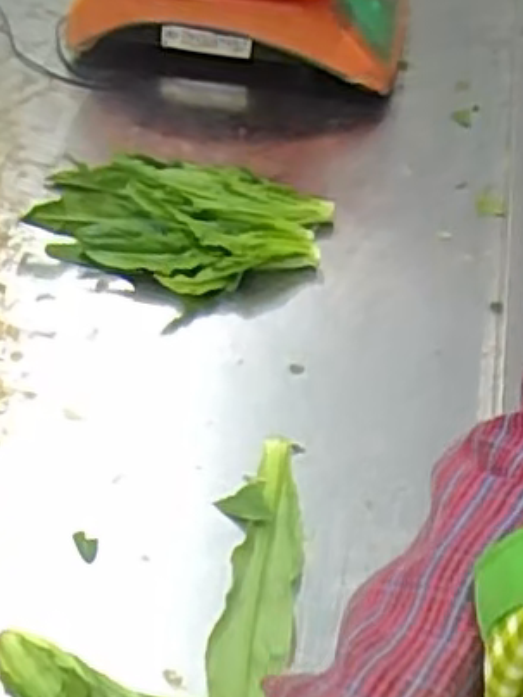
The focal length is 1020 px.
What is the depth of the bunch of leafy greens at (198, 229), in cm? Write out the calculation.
Edge pixels: (48, 180), (316, 267)
Physical size ≈ 20.9 cm
Size in pixels = √((316 - 48)² + (267 - 180)²) = 282 px
Distance = focal length × physical size / size in pixels = 1020 × 20.9 / 282 = 75.6 cm
